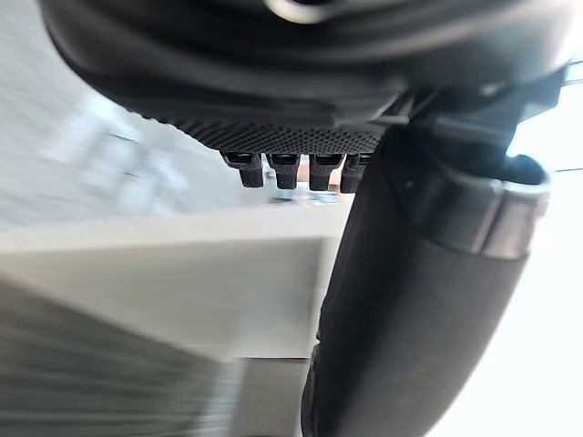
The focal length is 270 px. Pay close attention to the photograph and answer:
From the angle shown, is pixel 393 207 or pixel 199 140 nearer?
pixel 393 207

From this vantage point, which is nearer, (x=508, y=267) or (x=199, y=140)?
(x=508, y=267)

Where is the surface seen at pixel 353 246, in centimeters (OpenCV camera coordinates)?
(1.1, 0.4, 6.1)

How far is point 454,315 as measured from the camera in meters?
0.049

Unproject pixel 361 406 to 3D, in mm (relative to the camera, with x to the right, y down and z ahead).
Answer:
(13, 39, 61)

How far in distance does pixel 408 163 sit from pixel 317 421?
0.071m

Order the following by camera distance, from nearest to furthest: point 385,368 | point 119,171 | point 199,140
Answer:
point 385,368 < point 199,140 < point 119,171

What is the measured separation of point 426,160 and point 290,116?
25mm

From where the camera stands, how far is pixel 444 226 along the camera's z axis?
4.5cm

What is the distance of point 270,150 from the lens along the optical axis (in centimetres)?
8.7

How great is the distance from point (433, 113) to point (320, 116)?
19 millimetres

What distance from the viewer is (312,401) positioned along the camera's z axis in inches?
3.04

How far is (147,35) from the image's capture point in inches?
1.57

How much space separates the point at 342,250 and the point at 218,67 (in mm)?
45

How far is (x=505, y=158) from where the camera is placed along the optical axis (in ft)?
0.155

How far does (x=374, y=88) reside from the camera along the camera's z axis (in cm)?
4.4

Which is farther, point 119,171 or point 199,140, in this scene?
point 119,171

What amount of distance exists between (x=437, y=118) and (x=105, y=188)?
111.4cm

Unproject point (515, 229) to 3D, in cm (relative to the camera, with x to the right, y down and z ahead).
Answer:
(3.3, 0.0, 4.3)

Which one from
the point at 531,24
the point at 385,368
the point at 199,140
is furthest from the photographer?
the point at 199,140

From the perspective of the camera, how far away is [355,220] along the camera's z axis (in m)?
0.062

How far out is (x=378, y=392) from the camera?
5.8cm

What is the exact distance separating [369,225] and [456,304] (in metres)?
0.021
